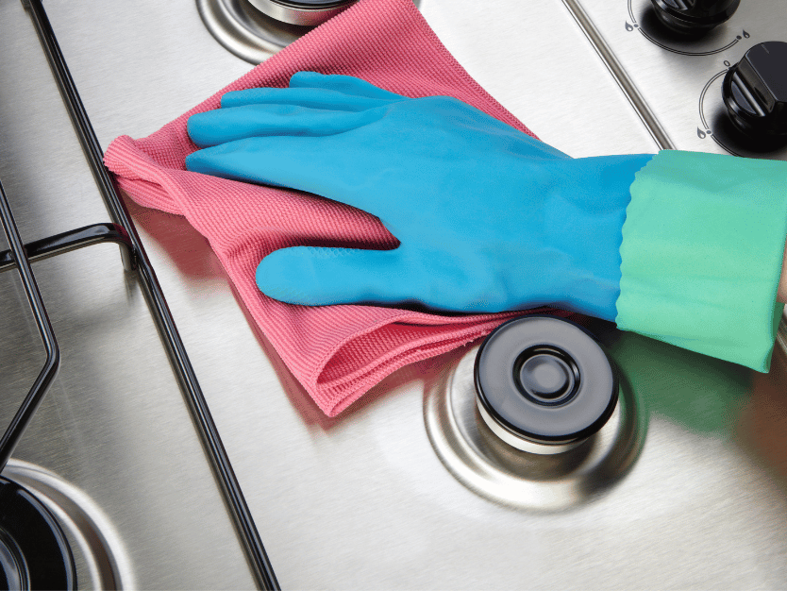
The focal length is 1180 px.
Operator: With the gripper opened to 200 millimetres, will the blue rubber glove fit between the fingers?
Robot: Yes.
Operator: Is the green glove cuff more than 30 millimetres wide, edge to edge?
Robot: Yes.
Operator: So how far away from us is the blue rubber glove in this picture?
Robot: 538 millimetres.
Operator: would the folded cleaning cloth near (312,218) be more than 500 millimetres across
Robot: No.
